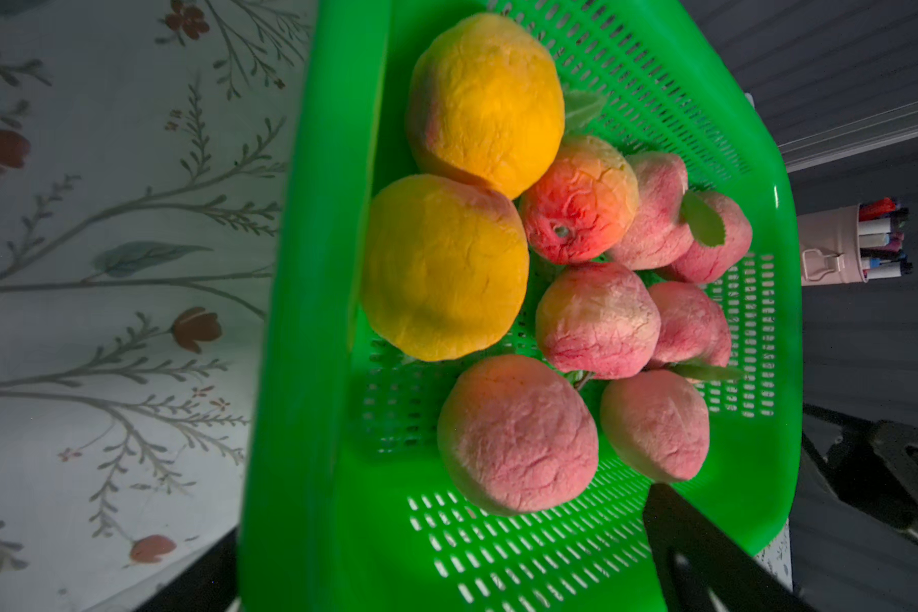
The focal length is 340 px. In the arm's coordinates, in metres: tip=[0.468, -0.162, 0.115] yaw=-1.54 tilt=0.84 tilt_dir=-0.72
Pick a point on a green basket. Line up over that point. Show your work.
Green basket: at (437, 555)
Where the gripper would land: (376, 438)
Offset right in the image: about 0.012 m
Offset up in the image: about -0.036 m
Image right, in the arm's axes = (cos(yaw), sin(yaw)) = (cos(-1.54), sin(-1.54)) = (0.031, -1.000)
Image up, in the arm's axes = (-sin(yaw), cos(yaw)) = (1.000, 0.031)
Move = offset right * image right + offset up * image up = 0.012 * (0.031, -1.000) + (-0.036) * (1.000, 0.031) = (-0.036, -0.013) m
Target = tip + move = (0.468, -0.162) + (-0.036, -0.013) = (0.432, -0.175) m
Distance to move = sqrt((-0.036)^2 + (-0.013)^2) = 0.038 m
Already lined up (within 0.02 m)? 0.038 >= 0.02, so no
